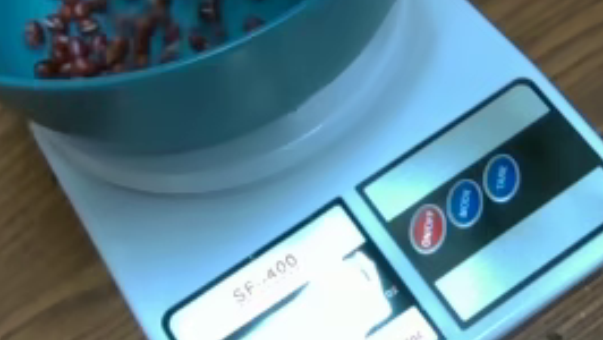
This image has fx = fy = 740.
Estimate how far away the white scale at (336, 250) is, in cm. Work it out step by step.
Real size ≈ 15.2 cm
Opposite edges: (139, 322), (530, 61)
Size in the image = sqrt((530 - 139)^2 + (322 - 61)^2) = 470 px
Distance = focal length * real size / size in the image = 740 * 15.2 / 470 = 23.9 cm
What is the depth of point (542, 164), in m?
0.232
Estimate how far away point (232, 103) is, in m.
0.187
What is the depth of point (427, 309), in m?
0.221
